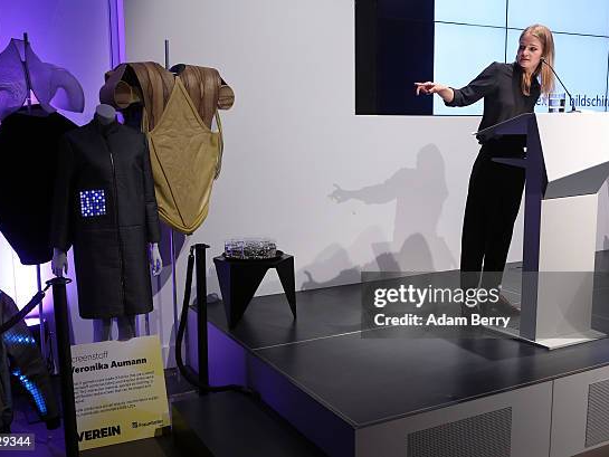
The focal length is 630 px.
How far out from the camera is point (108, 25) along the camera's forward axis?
10.4ft

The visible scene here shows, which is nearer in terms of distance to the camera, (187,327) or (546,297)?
(546,297)

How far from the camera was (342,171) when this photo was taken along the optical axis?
153 inches

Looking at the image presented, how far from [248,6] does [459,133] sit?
1694mm

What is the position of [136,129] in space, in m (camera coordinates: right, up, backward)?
(-0.77, 0.46, -2.90)

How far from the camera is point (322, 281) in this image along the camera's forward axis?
154 inches

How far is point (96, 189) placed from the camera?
2.55m

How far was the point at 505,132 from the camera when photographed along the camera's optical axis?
2.71m

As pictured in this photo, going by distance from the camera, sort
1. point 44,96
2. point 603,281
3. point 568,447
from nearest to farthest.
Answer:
point 568,447 < point 44,96 < point 603,281

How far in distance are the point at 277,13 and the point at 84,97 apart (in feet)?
3.90

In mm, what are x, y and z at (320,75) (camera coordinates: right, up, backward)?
(93, 907, -3731)

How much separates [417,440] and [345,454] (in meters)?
0.25

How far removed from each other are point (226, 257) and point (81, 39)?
1315 millimetres

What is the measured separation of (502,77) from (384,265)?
4.84 feet

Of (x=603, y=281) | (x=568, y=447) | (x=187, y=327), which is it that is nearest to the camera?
(x=568, y=447)

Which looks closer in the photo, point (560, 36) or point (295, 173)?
point (295, 173)

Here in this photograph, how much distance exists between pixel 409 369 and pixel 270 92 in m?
1.84

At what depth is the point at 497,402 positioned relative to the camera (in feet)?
7.18

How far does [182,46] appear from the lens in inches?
130

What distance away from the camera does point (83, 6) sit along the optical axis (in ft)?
10.2

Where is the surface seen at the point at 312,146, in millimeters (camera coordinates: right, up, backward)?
(47, 487, -3762)

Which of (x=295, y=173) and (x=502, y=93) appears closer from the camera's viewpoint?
(x=502, y=93)

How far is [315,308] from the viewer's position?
3.40 m
